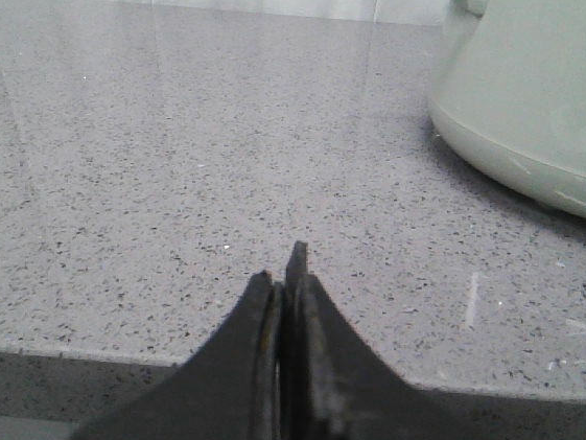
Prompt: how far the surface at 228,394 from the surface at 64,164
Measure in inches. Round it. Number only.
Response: 11

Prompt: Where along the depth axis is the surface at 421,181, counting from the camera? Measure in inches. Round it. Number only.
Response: 12

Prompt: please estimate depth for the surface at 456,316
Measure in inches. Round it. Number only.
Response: 8

